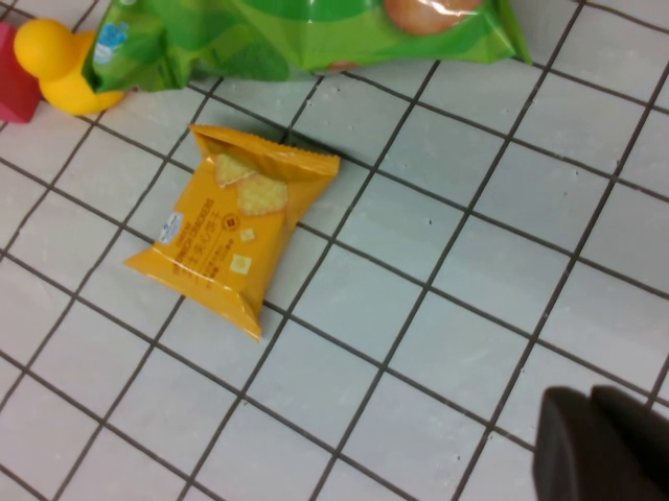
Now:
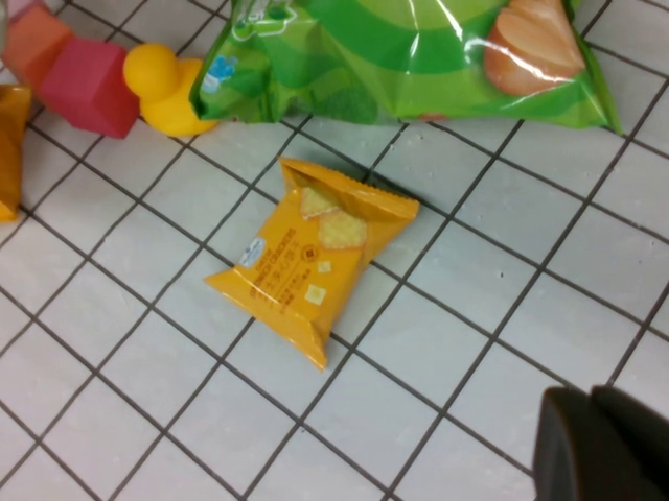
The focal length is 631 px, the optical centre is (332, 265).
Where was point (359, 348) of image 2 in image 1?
[294, 313]
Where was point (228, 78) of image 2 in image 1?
[120, 46]
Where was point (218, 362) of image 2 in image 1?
[152, 345]
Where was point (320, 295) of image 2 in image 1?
[246, 264]
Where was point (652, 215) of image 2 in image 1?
[574, 145]
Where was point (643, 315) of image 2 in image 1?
[572, 246]
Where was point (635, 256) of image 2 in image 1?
[559, 188]
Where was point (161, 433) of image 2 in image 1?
[100, 424]
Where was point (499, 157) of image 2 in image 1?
[418, 102]
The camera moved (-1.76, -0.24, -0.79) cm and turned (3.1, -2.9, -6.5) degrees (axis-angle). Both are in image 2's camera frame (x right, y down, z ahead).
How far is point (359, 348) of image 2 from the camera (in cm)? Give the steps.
Match in image 1: (294, 313)
Lens distortion: small
Without the rotation = (294, 313) rotated by (-3.1, 2.9, 6.5) degrees = (319, 344)
Disparity in x = 319 - 359 = -40 px
Pixels from centre = 319 - 332 = -13 px
Depth = (focal length · move right - pixels from centre · move ahead) / disparity = (631 · (-1.76) - (-13) · (-0.79)) / (-40) = (-1110.56 - 10.27) / (-40) = -1120.83 / (-40) = 28.0 cm
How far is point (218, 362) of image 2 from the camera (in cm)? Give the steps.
Match in image 1: (152, 345)
Lens distortion: small
Without the rotation = (152, 345) rotated by (-3.1, 2.9, 6.5) degrees = (175, 360)
Disparity in x = 175 - 218 = -43 px
Pixels from centre = 175 - 332 = -157 px
Depth = (focal length · move right - pixels from centre · move ahead) / disparity = (631 · (-1.76) - (-157) · (-0.79)) / (-43) = (-1110.56 - 124.03) / (-43) = -1234.59 / (-43) = 28.7 cm
